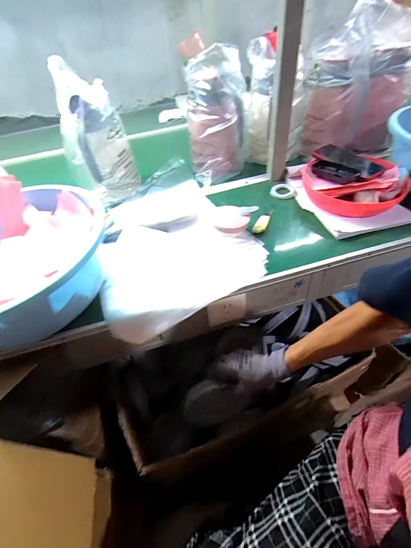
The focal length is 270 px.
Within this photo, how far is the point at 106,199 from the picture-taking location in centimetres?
72.1

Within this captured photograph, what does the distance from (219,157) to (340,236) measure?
40.0cm

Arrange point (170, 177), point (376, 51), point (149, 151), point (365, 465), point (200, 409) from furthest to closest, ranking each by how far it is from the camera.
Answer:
point (149, 151), point (376, 51), point (170, 177), point (200, 409), point (365, 465)

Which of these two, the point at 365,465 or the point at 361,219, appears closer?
the point at 365,465

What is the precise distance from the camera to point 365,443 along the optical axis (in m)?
0.407

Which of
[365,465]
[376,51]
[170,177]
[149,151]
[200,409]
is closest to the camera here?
[365,465]

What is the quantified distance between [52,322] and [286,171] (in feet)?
2.094

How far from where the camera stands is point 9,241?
55.6 centimetres

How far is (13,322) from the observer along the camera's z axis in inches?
15.68

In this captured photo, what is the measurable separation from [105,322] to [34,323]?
0.108 m

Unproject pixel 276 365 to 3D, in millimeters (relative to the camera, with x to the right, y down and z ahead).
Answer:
(126, 162, 475)

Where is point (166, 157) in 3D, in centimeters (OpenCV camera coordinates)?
(-16.8, -49.8, 115.5)

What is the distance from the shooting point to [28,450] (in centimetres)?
36.3

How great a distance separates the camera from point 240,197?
2.353 ft

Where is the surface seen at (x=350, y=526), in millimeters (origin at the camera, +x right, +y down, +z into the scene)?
(200, 349, 374)

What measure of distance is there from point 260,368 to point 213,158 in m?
0.578

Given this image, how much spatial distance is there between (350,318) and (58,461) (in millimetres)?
489

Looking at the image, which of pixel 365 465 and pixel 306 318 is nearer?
pixel 365 465

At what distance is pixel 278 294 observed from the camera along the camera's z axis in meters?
0.605

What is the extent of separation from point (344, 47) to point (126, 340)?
830 millimetres

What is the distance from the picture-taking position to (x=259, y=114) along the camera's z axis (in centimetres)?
72.7

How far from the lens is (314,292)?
644 millimetres

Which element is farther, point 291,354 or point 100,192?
point 100,192
